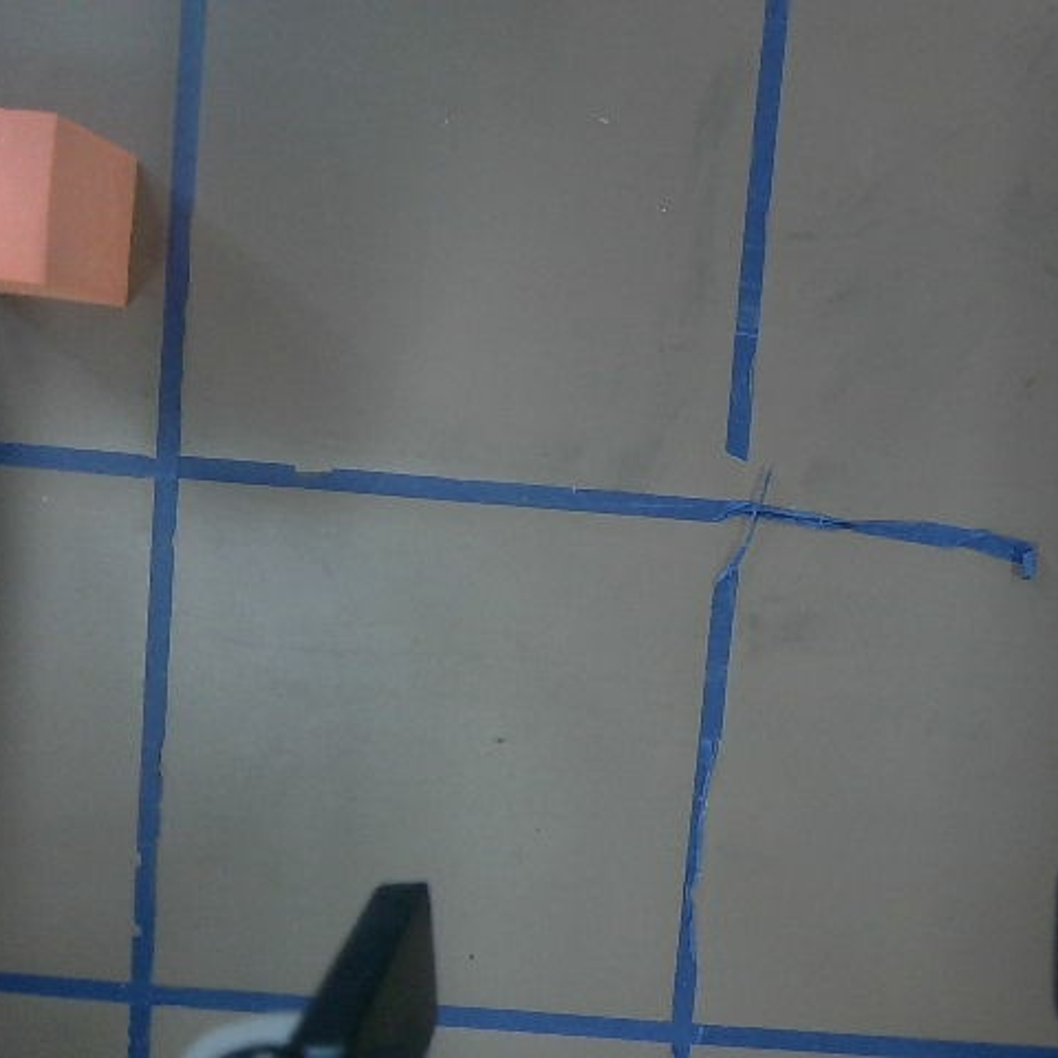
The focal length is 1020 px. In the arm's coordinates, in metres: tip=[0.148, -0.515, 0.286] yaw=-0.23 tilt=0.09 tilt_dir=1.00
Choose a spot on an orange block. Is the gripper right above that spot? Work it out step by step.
Orange block: at (42, 188)
Spot straight below the gripper: (676, 647)
Error right in the picture: about -0.230 m
Error up in the picture: about 0.184 m
Picture right, in the arm's axes = (cos(yaw), sin(yaw)) = (cos(-0.23), sin(-0.23)) = (0.974, -0.228)
Picture up, in the arm's axes = (-sin(yaw), cos(yaw)) = (0.228, 0.974)
Move = error right * picture right + error up * picture up = -0.230 * (0.974, -0.228) + 0.184 * (0.228, 0.974) = (-0.182, 0.232) m
New position = tip + move = (0.148, -0.515) + (-0.182, 0.232) = (-0.034, -0.283) m
Distance to move = sqrt((-0.182)^2 + 0.232^2) = 0.295 m
Lined up (within 0.02 m)? 0.295 >= 0.02, so no
